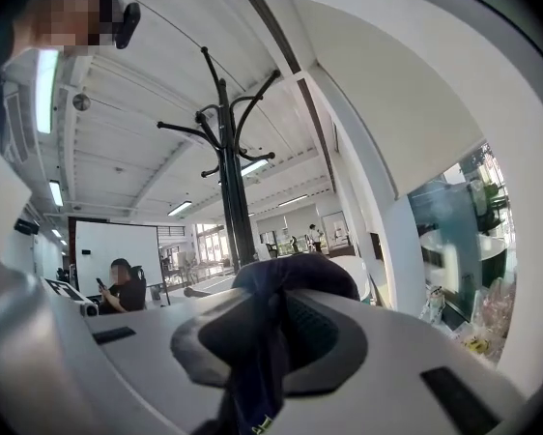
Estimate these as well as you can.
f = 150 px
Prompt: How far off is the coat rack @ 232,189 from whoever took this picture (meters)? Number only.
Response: 0.336

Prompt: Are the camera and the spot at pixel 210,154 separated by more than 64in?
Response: Yep.

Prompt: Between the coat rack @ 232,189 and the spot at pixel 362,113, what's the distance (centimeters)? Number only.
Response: 97.7

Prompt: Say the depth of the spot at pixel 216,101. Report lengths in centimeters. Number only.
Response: 152.7

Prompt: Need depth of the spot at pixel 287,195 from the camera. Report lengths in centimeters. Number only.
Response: 431.1

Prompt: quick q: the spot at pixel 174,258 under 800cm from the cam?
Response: Yep.

